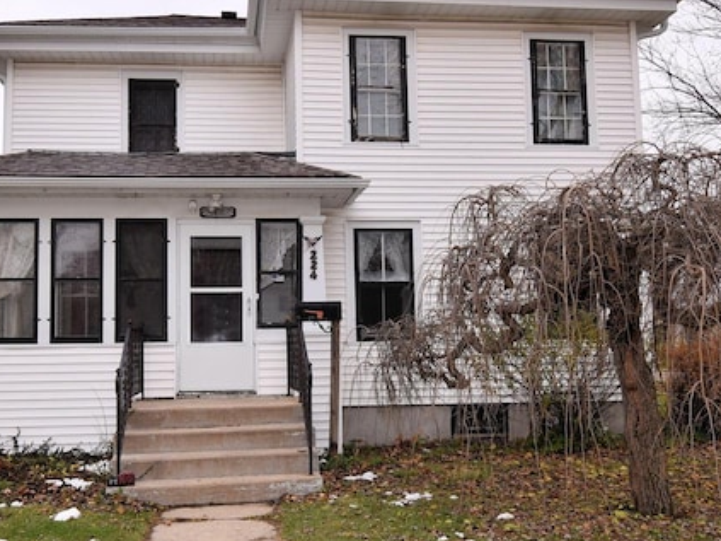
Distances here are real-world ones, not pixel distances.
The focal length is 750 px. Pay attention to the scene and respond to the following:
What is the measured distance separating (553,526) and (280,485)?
2.80 meters

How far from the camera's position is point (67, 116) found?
11513 mm

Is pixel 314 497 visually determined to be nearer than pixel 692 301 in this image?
No

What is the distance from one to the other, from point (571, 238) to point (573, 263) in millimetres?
230

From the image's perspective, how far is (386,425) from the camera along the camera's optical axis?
33.9ft

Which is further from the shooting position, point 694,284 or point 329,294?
point 329,294

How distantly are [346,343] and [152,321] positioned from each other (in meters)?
2.61

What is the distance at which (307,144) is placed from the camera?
10.4m

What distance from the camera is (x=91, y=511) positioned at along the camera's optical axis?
22.9ft

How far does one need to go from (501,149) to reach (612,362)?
5370mm

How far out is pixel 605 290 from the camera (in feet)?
17.9

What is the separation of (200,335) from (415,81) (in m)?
4.66

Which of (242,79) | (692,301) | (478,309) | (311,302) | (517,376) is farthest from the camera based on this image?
(242,79)

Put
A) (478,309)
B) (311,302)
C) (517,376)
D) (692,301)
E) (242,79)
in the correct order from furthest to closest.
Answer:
1. (242,79)
2. (311,302)
3. (517,376)
4. (478,309)
5. (692,301)

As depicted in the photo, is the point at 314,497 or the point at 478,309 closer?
the point at 478,309

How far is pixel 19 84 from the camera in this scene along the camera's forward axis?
11521 mm

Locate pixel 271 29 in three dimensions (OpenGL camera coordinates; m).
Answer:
(-1.28, 3.47, -10.99)

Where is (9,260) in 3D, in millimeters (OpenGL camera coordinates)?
(-4420, 126, -9507)

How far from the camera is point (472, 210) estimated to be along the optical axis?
595cm

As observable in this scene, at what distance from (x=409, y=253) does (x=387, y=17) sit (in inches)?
132

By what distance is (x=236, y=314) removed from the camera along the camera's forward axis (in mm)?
9814

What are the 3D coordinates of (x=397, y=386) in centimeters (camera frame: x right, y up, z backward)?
(50, -155, -1004)

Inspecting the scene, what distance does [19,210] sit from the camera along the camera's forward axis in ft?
31.1
